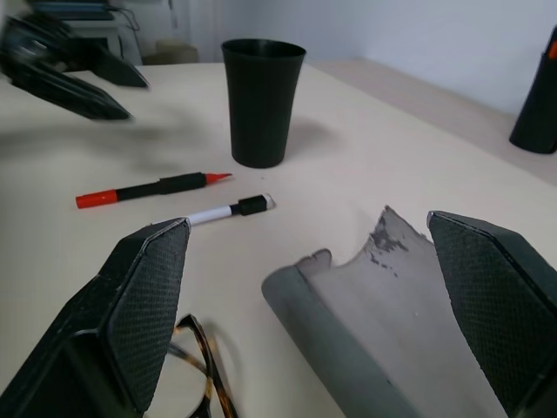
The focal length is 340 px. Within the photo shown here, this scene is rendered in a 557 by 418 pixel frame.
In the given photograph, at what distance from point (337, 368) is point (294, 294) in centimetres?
4.8

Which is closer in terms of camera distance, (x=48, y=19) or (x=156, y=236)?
(x=156, y=236)

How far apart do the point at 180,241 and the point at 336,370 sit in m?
0.122

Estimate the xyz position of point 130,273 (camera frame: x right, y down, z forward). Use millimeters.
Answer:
(-28, 12, 65)

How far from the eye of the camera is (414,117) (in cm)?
54.1

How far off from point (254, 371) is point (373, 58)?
31.28 inches

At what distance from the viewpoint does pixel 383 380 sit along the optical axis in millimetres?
166

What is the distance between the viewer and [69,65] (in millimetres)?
308

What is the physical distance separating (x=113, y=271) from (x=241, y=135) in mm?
294

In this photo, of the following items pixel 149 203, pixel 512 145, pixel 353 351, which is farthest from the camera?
pixel 512 145

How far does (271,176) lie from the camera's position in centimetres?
36.6

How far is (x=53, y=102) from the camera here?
269 mm

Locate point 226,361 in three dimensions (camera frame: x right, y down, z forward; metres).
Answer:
(-0.028, 0.088, 0.198)

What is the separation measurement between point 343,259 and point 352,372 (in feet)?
0.358

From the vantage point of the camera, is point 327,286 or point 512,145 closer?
point 327,286

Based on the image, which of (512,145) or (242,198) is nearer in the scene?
(242,198)

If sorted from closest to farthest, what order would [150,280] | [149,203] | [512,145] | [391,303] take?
[150,280]
[391,303]
[149,203]
[512,145]

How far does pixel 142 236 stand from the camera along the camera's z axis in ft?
0.254

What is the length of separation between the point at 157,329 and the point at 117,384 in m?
0.015

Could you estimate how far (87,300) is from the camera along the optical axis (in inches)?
2.38

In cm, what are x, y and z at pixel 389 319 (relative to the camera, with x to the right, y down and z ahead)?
(7.5, 7.2, 22.6)

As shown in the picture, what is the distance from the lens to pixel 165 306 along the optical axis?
80mm

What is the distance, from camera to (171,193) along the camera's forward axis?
0.328 meters
